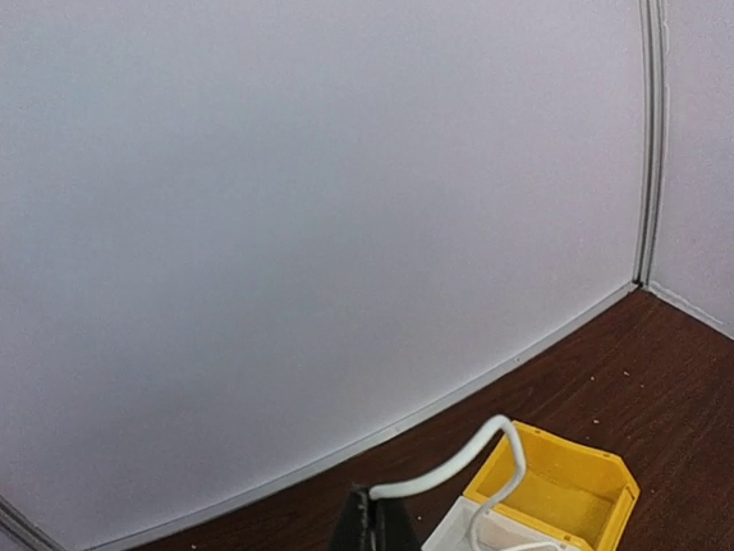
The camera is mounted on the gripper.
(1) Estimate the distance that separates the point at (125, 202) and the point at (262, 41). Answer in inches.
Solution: 7.9 in
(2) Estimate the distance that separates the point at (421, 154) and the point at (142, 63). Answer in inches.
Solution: 12.2 in
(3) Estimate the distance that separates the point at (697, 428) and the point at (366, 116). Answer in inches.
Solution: 23.7 in
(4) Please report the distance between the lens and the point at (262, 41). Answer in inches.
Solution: 14.1 in
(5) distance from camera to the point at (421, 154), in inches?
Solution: 18.8 in
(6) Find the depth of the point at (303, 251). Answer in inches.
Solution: 18.2 in
